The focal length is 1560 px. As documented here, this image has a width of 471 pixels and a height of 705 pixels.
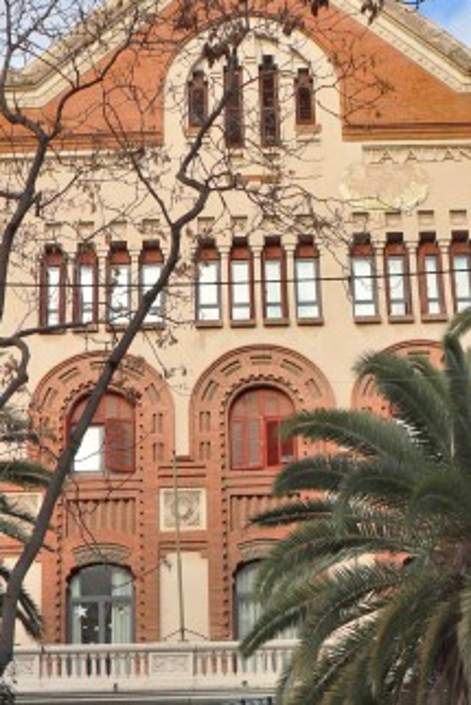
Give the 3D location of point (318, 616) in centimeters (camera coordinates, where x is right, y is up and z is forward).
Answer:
(117, -368, 2161)

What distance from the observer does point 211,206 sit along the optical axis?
3567cm

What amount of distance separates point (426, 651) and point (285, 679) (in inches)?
124

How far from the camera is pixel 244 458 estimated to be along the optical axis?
3374 centimetres

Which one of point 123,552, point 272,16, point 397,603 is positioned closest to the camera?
point 272,16

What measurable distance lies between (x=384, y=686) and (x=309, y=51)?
17785 mm

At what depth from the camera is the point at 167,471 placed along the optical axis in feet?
109

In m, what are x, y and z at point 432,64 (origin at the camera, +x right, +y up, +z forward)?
(4.50, 6.54, 36.76)

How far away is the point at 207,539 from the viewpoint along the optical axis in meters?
32.6

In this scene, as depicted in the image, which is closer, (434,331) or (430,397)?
(430,397)

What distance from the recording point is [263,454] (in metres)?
33.7

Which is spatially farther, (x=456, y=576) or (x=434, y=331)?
(x=434, y=331)

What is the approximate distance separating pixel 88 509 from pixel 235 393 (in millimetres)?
4125

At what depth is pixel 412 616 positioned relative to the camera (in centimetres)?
2016

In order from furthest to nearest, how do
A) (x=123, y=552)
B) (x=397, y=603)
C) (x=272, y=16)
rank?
1. (x=123, y=552)
2. (x=397, y=603)
3. (x=272, y=16)

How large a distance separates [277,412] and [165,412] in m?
2.44

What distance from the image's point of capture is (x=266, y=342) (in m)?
34.5

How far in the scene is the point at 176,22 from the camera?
10.9 meters

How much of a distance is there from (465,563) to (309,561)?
98.9 inches

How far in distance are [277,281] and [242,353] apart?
182 centimetres

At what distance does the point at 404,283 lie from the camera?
34992 mm

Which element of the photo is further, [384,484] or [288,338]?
[288,338]

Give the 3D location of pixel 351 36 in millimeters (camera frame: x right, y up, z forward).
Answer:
(2437, 6631, 33909)
